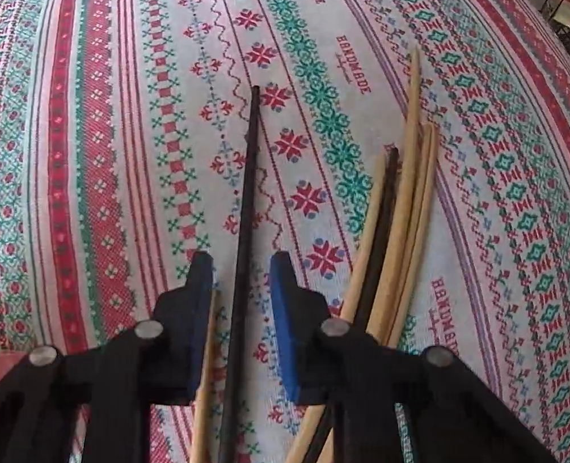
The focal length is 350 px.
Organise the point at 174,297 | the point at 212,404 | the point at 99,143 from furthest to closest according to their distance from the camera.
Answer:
the point at 99,143, the point at 212,404, the point at 174,297

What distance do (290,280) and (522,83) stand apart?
199 mm

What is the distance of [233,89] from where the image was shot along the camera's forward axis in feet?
0.552

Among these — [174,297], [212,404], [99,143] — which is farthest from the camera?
[99,143]

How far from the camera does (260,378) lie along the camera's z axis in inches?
5.62

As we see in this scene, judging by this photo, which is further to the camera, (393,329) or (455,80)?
(455,80)

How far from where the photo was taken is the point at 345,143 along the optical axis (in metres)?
0.165

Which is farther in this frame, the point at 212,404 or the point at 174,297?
the point at 212,404

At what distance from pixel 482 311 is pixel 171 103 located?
0.624ft

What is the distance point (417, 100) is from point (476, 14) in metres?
0.108

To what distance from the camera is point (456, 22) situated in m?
0.183

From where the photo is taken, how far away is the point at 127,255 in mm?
151

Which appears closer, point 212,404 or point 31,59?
point 212,404

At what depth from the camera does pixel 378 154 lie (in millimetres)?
164

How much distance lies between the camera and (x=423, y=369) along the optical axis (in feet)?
0.229

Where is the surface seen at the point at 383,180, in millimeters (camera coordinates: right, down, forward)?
(47, -23, 159)

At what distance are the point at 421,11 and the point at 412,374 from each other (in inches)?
8.47

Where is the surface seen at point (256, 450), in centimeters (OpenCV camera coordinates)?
(-0.9, 10.0, 13.6)

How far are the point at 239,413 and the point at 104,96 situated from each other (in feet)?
0.586

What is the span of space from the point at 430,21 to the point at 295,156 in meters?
0.134

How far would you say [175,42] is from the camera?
0.568ft

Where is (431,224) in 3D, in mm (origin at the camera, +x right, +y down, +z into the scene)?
(70, -1, 157)

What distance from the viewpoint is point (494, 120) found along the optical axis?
16.8cm
